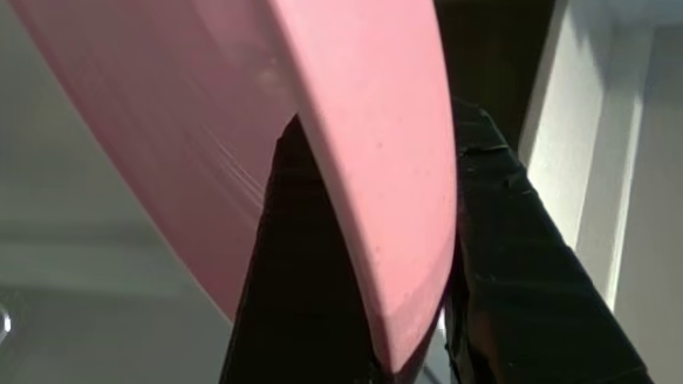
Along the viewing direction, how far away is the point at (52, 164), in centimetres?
56.7 centimetres
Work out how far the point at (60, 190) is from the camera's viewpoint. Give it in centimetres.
58.7 centimetres
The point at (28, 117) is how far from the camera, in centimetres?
52.5 centimetres
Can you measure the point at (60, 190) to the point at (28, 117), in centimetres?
8.0 centimetres
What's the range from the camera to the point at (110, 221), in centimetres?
60.2 centimetres
